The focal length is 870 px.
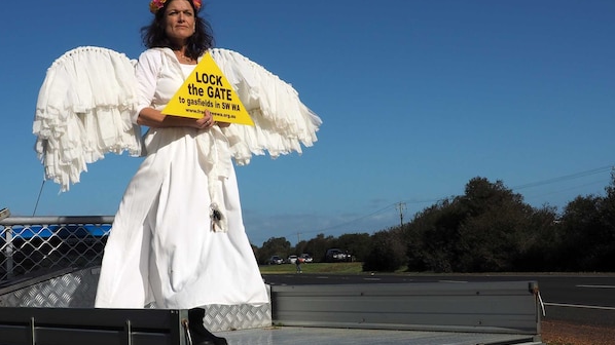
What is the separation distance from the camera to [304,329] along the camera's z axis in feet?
17.5

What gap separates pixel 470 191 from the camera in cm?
5469

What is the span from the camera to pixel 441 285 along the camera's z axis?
4.72 m

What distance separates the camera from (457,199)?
55.7m

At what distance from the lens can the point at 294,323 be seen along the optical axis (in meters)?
5.56

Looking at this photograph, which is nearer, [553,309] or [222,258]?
[222,258]

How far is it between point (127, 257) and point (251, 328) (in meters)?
0.91

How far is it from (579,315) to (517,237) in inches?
1285

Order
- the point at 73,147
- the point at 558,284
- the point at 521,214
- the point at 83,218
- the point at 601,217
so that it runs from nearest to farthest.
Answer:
the point at 73,147 → the point at 83,218 → the point at 558,284 → the point at 601,217 → the point at 521,214

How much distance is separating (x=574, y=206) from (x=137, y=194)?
138 feet

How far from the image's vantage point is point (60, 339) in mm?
3511

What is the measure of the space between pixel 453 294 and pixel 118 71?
2368mm

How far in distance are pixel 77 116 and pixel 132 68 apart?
1.54 ft

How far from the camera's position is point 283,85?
19.8ft

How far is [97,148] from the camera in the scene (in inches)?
205

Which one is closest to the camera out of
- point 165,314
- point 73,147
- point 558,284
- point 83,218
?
point 165,314

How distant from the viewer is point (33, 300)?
541 centimetres

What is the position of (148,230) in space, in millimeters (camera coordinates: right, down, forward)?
(-956, 349, 5222)

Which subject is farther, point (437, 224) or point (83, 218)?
point (437, 224)

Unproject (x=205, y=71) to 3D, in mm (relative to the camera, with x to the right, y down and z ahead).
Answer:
(-619, -612, 5262)

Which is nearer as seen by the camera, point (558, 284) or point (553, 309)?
point (553, 309)

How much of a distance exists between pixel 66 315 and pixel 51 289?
2.16 meters

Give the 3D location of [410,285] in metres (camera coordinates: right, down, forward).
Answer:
(0.58, 0.64, 4.93)
